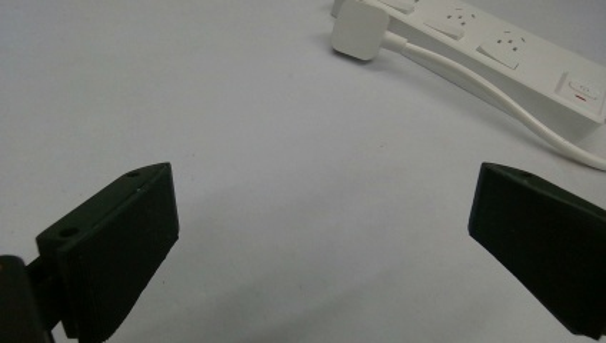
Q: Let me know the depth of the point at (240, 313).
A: Approximately 4.6 inches.
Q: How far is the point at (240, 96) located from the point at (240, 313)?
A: Just about 5.0 inches.
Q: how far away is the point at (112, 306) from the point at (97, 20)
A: It comes to 9.0 inches.
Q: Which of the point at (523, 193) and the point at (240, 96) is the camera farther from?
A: The point at (240, 96), I'd say.
